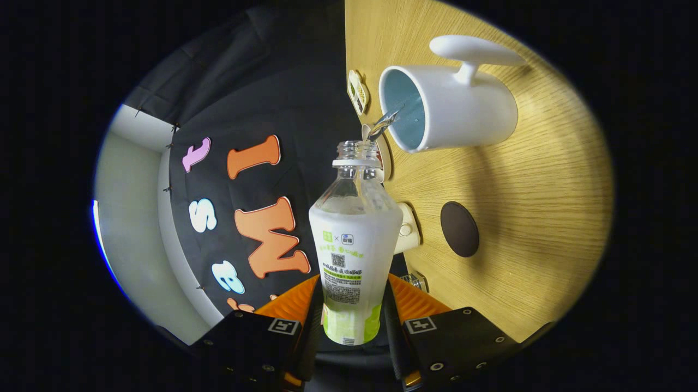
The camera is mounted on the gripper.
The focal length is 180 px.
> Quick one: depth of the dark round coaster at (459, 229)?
~9.6 inches
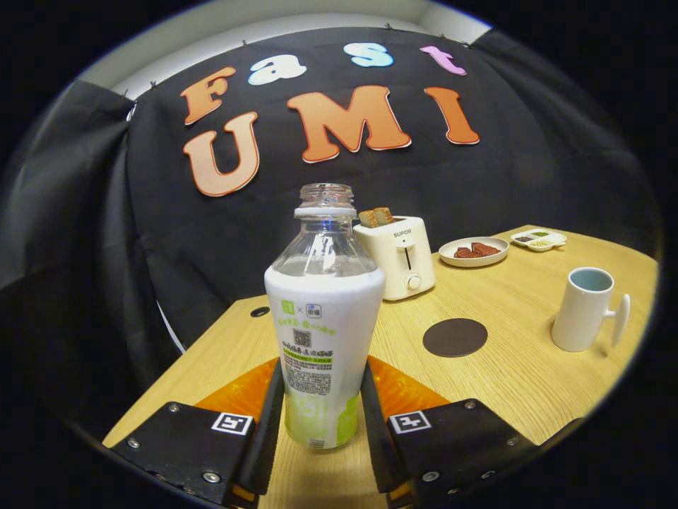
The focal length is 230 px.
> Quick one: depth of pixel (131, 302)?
~20.8 inches
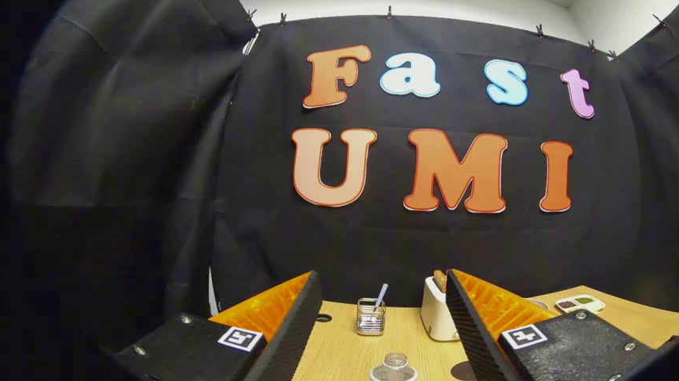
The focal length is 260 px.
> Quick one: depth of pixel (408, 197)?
~31.1 inches
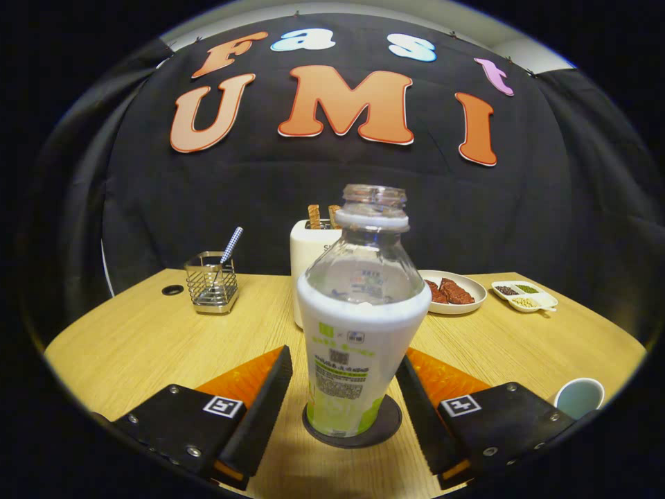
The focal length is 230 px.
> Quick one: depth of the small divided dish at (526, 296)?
~14.9 inches
